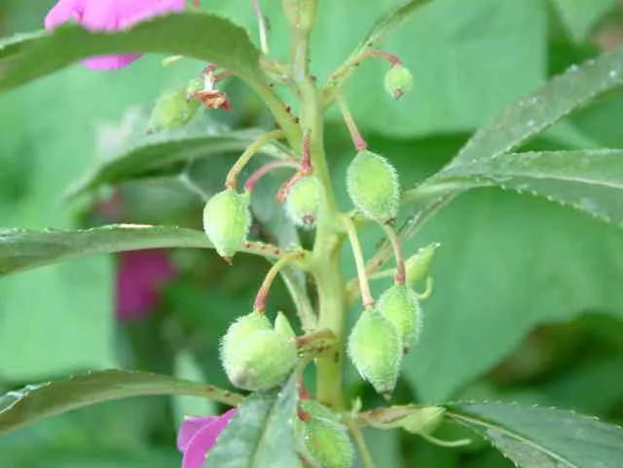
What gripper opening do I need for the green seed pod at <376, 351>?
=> about 0.9 centimetres
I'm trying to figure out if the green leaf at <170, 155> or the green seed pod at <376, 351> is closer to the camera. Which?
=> the green seed pod
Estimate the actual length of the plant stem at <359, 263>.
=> about 1.7 centimetres
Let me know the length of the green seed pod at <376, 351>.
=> about 1.6 centimetres
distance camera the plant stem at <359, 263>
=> about 33.0 centimetres
